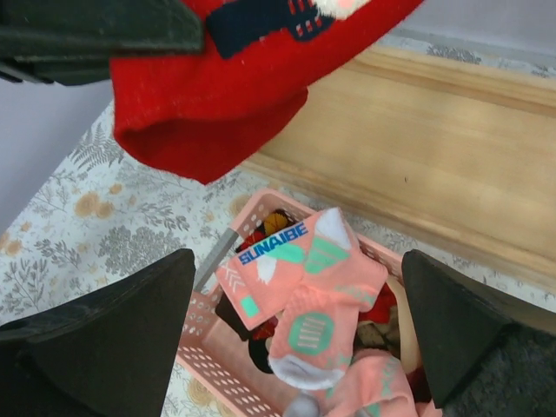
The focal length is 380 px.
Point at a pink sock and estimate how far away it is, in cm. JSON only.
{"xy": [310, 356], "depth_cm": 37.3}
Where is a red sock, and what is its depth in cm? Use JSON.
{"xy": [205, 104], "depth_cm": 14.6}
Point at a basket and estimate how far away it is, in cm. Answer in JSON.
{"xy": [213, 356], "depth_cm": 45.2}
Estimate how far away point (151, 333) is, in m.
0.11
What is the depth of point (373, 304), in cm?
40.2
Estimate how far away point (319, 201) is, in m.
0.51
